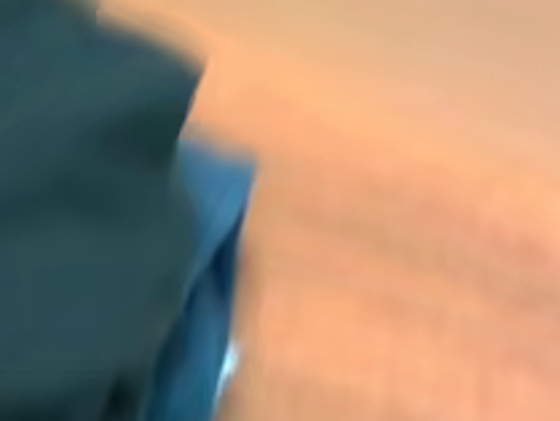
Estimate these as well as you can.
Measured from the camera, pixel [446, 95] sits behind pixel [266, 264] by 9cm.
Measured from the camera, pixel [191, 248] sits behind pixel [14, 202] by 5cm.
Measured from the camera, pixel [505, 175] sits behind pixel [419, 379] by 11cm.
From the lens, pixel [529, 20] is about 49cm away.
Pixel [419, 379] and pixel [266, 264] sit about 9cm from each other.
